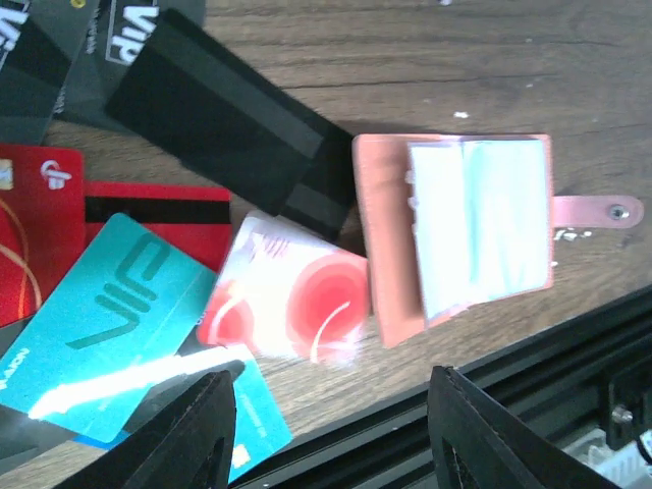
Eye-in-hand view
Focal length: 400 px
Is the surface at [390, 170] out past 0.097 m from the camera? Return a boolean.
Answer: true
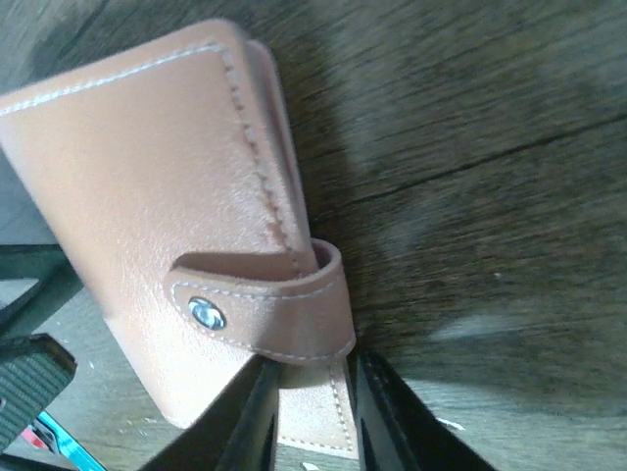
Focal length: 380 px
Is the surface at [319, 40] out past 0.1 m from the camera? Return a boolean.
Answer: false
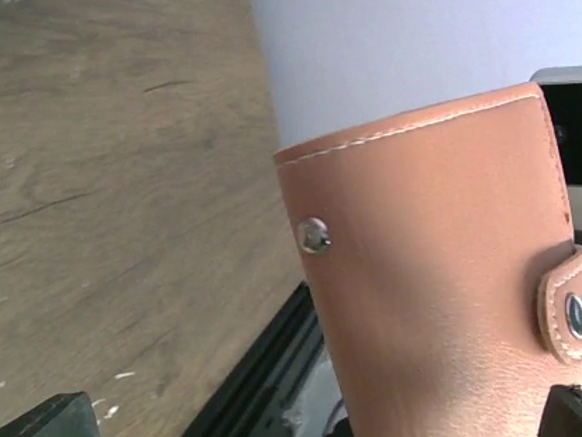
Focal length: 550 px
Is the surface at [296, 106] out past 1.2 m from the camera? Return a boolean.
Answer: false
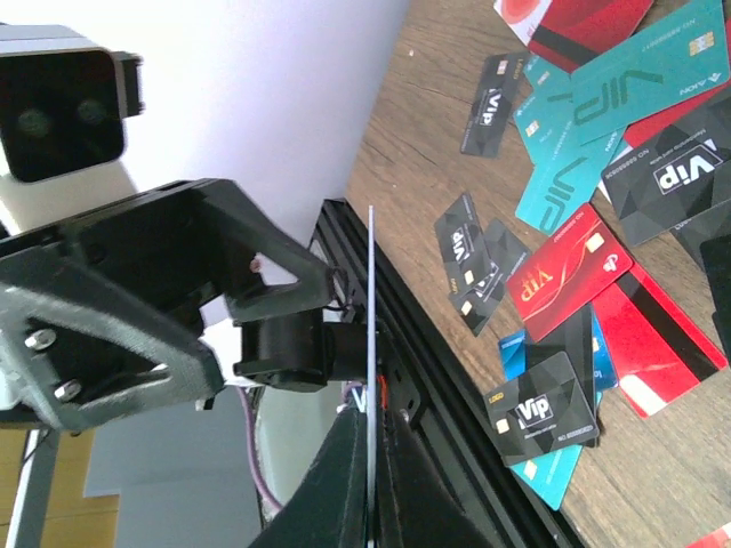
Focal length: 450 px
Is the surface at [316, 437] out past 1 m from the camera? Return a boolean.
Answer: false
